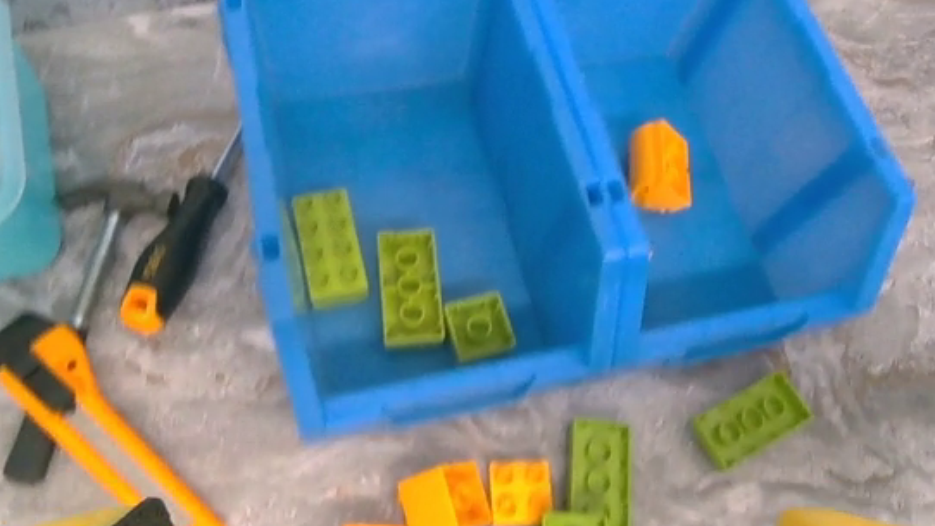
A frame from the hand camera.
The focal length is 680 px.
Q1. Would the orange lego at <658, 147> turn out narrow enough for fingers spreading to 2 in?
A1. yes

Q2. The small olive-green lego at <332, 259> doesn't move. Which direction in the frame, up or down, does the orange lego at <658, 147> have to travel to reach it?
A2. down

Q3. Going by the photo, to move the small olive-green lego at <332, 259> to where the orange lego at <658, 147> is, would you go right or left?
A3. right

